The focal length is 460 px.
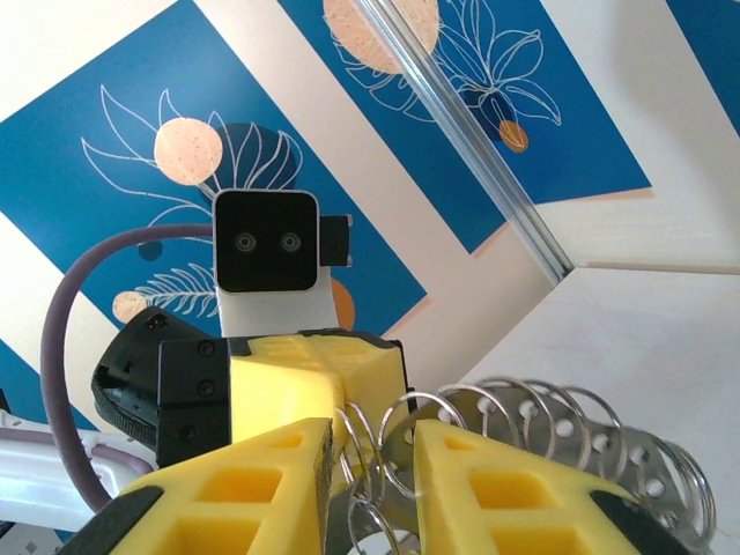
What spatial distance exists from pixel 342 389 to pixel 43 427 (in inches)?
12.80

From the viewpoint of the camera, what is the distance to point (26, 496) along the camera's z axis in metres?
0.289

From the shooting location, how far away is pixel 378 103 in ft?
2.530

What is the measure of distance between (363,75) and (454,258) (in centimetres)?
35.2

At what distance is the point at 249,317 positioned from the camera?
183 millimetres

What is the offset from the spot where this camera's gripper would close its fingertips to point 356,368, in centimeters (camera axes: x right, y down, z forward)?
(-0.4, -1.1, 1.7)

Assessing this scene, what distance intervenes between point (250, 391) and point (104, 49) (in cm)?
74.8

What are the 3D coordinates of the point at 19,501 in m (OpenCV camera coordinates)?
(-0.225, 0.145, 0.291)

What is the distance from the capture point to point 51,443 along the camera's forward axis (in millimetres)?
302

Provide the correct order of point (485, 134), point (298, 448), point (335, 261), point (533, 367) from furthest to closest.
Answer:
point (485, 134) > point (533, 367) > point (335, 261) > point (298, 448)

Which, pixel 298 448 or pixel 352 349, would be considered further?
pixel 352 349

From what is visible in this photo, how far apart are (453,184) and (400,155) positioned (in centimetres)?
11.0

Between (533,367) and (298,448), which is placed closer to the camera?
(298,448)

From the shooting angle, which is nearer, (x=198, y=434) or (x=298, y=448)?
(x=298, y=448)

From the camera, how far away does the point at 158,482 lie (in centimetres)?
6.5

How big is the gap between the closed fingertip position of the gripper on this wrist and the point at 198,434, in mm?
98

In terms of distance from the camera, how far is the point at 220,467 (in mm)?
70

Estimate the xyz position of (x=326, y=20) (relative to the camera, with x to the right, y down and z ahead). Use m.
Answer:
(-0.067, -0.422, 0.741)

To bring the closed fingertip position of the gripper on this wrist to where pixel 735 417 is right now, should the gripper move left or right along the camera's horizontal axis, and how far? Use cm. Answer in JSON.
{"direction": "right", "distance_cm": 33.1}

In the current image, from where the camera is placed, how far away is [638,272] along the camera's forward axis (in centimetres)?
67.7

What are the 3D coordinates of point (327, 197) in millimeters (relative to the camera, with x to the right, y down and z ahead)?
(-66, -134, 758)

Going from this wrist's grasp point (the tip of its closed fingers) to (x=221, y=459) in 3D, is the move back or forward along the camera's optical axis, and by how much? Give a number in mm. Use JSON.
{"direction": "back", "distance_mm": 22}

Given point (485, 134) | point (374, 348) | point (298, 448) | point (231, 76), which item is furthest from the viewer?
point (485, 134)

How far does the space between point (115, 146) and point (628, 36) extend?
683 millimetres

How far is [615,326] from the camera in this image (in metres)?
0.613

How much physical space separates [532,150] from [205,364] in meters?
0.678

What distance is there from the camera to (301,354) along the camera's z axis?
12.9cm
